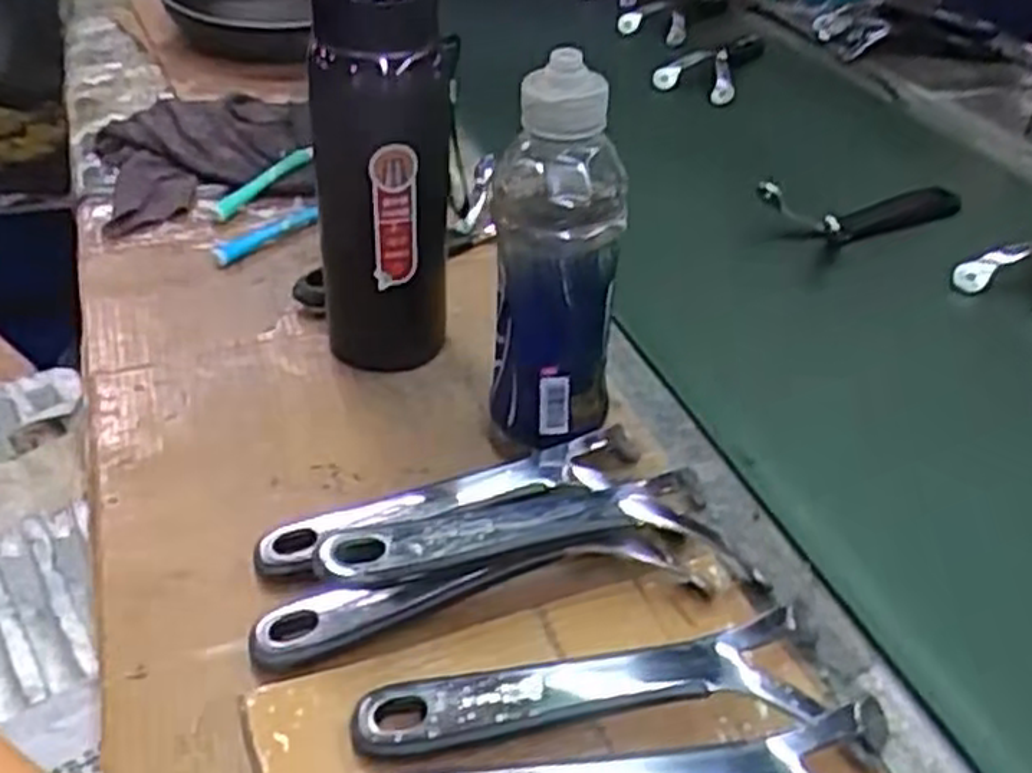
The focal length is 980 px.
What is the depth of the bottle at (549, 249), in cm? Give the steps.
Endpoints: (559, 46), (557, 445)
Physical size ~ 21.2 cm
Apparent size = sqrt((559 - 557)**2 + (445 - 46)**2) = 399 px
Depth = focal length * physical size / apparent size = 980 * 21.2 / 399 = 52.1 cm
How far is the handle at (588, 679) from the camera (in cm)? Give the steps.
Endpoints: (351, 740), (813, 697)
Physical size ~ 20.3 cm
Apparent size = sqrt((813 - 351)**2 + (740 - 697)**2) = 464 px
Depth = focal length * physical size / apparent size = 980 * 20.3 / 464 = 42.9 cm
